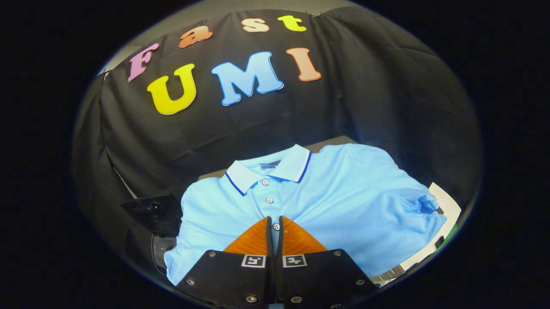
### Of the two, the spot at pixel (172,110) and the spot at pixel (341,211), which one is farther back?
The spot at pixel (172,110)

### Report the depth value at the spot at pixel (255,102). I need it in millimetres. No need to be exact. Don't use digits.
Seven hundred two millimetres

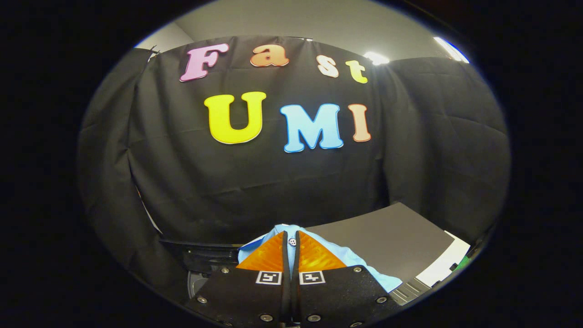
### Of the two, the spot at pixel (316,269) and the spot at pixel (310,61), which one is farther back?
The spot at pixel (310,61)

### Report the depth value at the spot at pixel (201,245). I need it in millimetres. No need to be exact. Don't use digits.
Two hundred eighty-one millimetres

